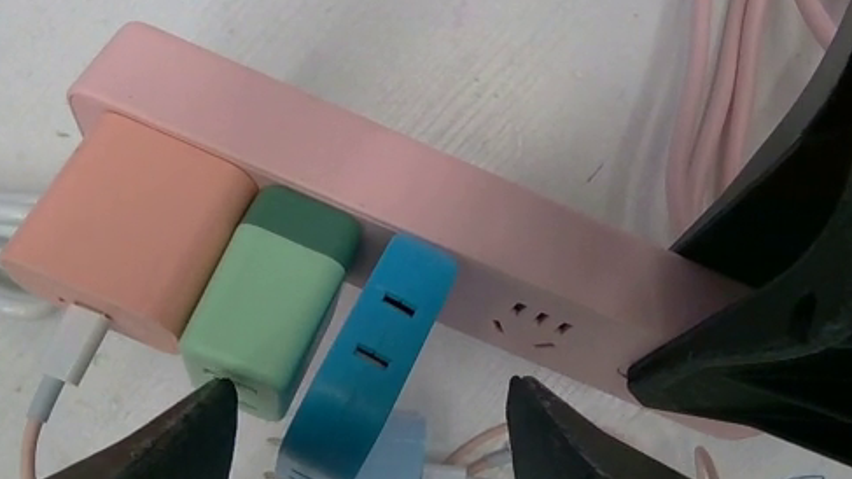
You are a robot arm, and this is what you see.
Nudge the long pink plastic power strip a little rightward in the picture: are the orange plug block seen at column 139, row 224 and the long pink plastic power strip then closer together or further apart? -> further apart
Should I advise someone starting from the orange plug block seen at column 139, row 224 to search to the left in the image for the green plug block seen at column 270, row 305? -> no
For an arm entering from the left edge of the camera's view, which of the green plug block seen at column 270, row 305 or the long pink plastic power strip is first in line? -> the green plug block
